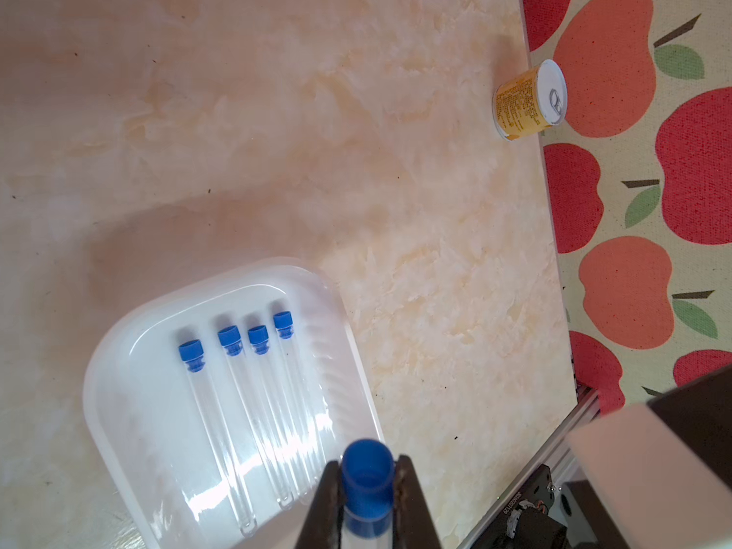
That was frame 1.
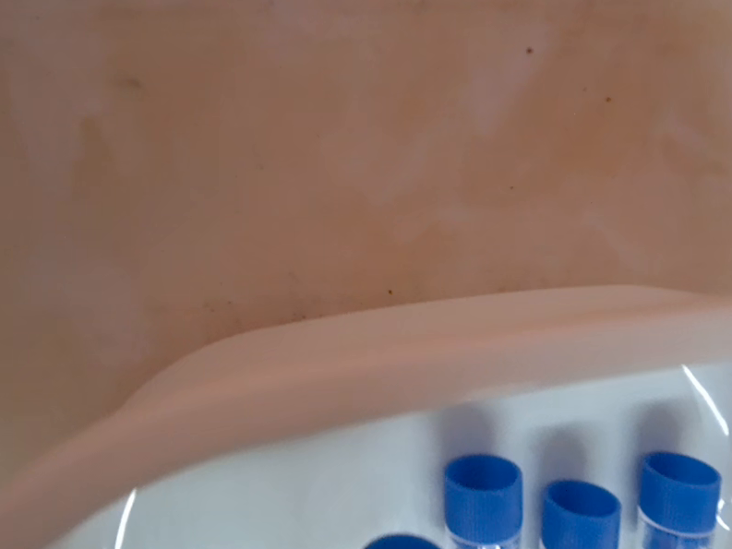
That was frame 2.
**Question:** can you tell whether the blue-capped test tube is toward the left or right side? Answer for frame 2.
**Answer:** Right.

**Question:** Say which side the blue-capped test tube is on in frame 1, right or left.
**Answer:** Left.

